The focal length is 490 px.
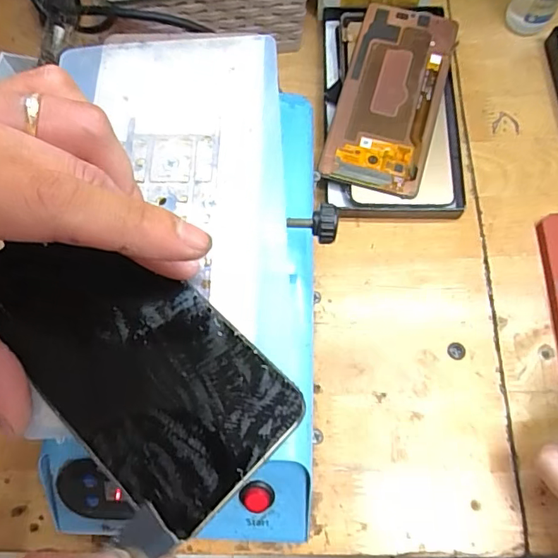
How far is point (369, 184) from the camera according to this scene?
34.9 cm

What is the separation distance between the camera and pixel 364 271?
13.64 inches

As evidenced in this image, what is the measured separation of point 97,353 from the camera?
18.7 centimetres

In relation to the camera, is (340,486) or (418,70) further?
(418,70)

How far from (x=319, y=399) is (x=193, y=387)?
152 mm

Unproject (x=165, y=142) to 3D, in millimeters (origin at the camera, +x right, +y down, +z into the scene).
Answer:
(-52, -62, 227)

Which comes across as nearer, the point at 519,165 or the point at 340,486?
the point at 340,486

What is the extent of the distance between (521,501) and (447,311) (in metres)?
0.121

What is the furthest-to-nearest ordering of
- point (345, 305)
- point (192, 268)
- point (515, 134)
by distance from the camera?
point (515, 134) > point (345, 305) > point (192, 268)

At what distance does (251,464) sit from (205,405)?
27 mm

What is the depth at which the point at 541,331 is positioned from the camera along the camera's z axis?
1.070 ft

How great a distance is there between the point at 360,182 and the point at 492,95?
0.132 metres

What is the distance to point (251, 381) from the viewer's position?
184 mm

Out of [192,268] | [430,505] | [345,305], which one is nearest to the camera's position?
[192,268]

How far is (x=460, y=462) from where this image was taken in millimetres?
301

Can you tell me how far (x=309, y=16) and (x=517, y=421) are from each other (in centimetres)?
34.2

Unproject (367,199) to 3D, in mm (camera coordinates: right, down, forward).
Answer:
(62, -56, 351)

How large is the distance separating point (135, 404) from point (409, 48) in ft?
1.096

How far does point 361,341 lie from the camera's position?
1.083 feet

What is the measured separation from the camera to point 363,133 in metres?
0.358

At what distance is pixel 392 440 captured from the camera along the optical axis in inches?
12.12

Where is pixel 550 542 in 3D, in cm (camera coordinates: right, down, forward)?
(15.6, 15.1, 28.5)

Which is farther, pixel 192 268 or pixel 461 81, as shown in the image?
pixel 461 81
